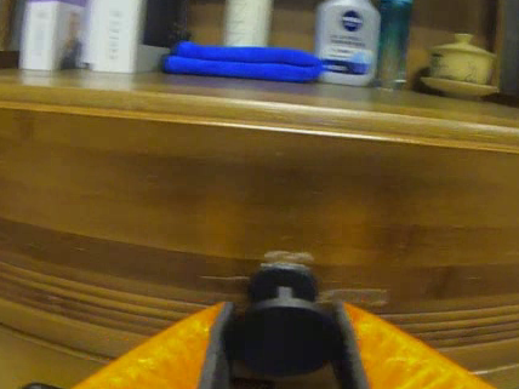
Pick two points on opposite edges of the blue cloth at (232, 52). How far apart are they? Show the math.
True span ~ 12.1 cm
Opposite edges: (175, 48), (318, 60)
Span in pixels = sqrt((318 - 175)**2 + (60 - 48)**2) = 144 px
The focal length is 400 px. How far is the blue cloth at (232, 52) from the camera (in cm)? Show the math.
Depth = focal length * true span / span in pixels = 400 * 12.1 / 144 = 33.6 cm
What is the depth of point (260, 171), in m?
0.14
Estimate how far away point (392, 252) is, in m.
0.15
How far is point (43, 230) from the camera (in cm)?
14.5
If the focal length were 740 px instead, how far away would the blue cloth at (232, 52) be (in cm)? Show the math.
Depth = focal length * true span / span in pixels = 740 * 12.1 / 144 = 62.2 cm
